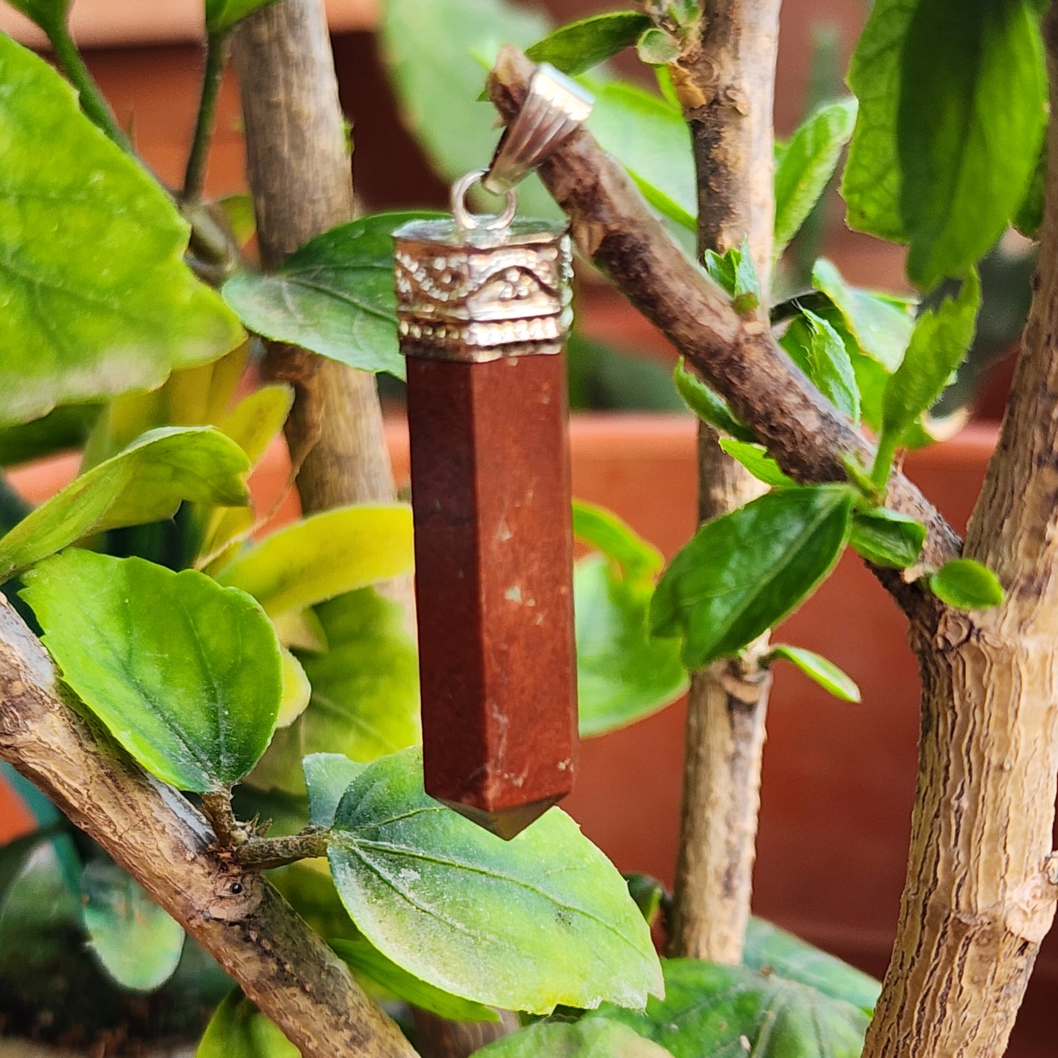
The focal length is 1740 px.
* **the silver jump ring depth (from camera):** 11 cm
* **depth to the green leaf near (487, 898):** 12 cm
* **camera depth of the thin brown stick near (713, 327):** 11 cm
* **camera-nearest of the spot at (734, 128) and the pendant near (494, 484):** The pendant near (494, 484)
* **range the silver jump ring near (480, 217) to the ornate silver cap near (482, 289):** 1 cm
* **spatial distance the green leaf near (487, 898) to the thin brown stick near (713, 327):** 4 cm
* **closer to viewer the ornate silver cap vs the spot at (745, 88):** The ornate silver cap
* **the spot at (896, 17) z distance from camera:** 12 cm
